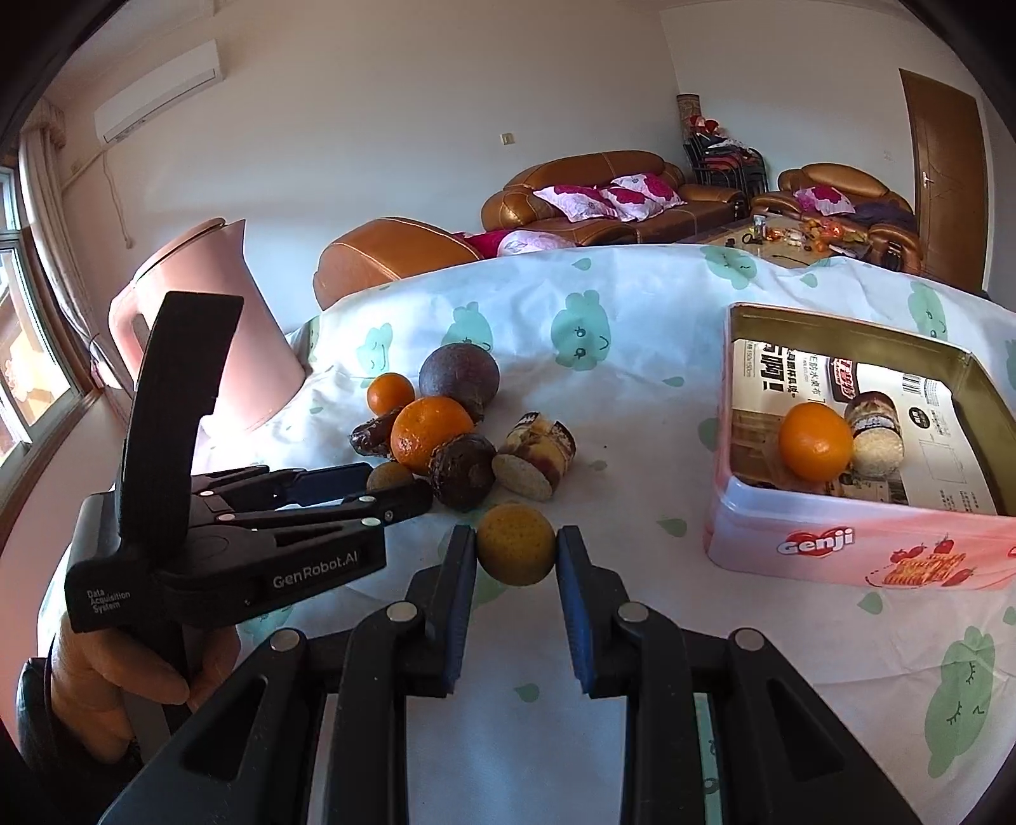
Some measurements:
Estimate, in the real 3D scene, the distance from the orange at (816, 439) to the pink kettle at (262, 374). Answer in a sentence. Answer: The direct distance between the orange at (816, 439) and the pink kettle at (262, 374) works out to 443 mm.
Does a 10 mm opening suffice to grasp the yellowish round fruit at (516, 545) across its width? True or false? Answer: False
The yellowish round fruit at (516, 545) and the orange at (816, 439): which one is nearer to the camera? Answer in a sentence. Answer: Of the yellowish round fruit at (516, 545) and the orange at (816, 439), the one in front from the camera's view is the yellowish round fruit.
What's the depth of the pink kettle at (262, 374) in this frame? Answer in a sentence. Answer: The pink kettle at (262, 374) has a depth from the camera of 335 mm.
